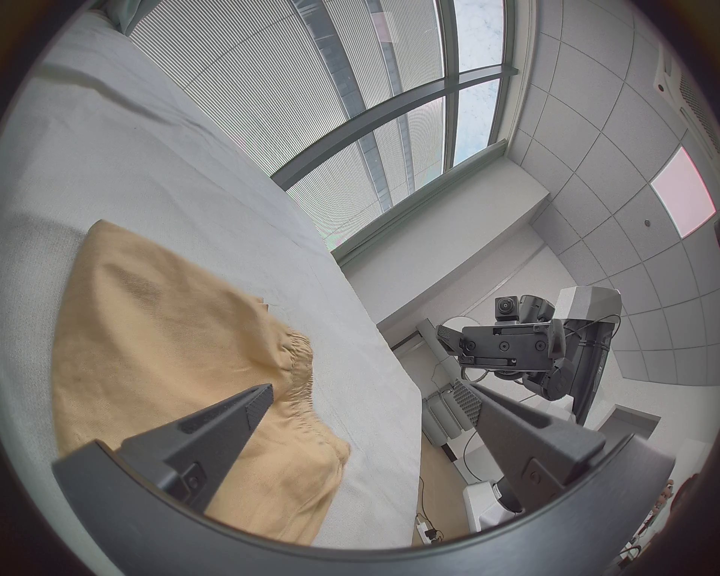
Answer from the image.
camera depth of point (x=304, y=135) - 102.0 centimetres
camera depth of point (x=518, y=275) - 224.0 centimetres
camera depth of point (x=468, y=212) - 187.4 centimetres
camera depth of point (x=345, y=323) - 59.3 centimetres
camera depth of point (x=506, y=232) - 188.0 centimetres
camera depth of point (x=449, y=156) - 182.5 centimetres
